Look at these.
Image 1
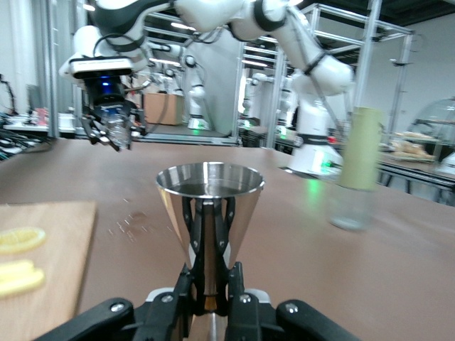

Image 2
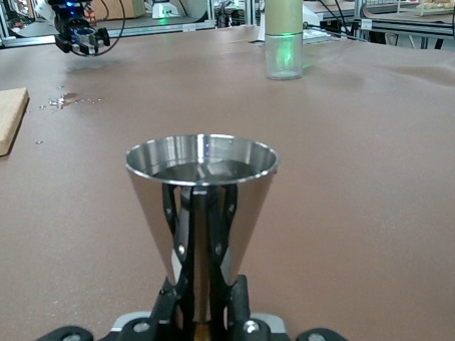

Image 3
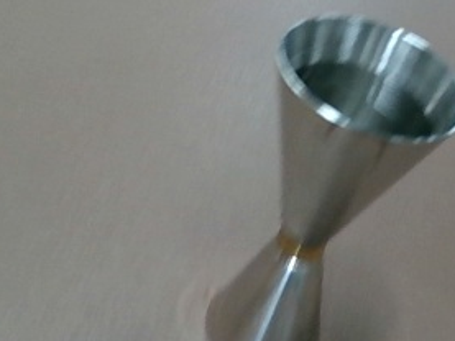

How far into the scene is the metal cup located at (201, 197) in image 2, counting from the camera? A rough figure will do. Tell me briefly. I'd say 4 inches.
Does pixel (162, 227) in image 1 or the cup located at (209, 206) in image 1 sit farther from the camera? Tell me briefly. The more distant is pixel (162, 227) in image 1.
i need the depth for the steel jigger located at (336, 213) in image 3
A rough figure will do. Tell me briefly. Depth: 6 inches.
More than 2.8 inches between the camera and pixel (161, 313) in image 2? yes
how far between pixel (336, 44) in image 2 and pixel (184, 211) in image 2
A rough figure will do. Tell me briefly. I get 44 inches.
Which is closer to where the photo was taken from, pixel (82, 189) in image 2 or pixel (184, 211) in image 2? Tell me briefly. Pixel (184, 211) in image 2.
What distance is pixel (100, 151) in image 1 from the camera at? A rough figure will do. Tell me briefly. Roughly 46 inches from the viewpoint.
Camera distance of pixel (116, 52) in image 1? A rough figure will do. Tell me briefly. The camera is 23 inches from pixel (116, 52) in image 1.
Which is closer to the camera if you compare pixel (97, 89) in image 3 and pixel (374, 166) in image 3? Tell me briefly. Pixel (374, 166) in image 3 is closest.
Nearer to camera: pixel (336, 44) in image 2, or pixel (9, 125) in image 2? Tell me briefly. The closer one is pixel (9, 125) in image 2.
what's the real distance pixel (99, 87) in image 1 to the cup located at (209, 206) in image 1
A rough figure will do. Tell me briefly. My estimate is 21 inches.
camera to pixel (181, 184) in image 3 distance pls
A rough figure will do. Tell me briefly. It's 10 inches away.
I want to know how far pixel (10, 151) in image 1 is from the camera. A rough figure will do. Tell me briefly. Somewhere near 39 inches.
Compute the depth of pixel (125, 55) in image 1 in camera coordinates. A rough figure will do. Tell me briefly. The depth is 23 inches.
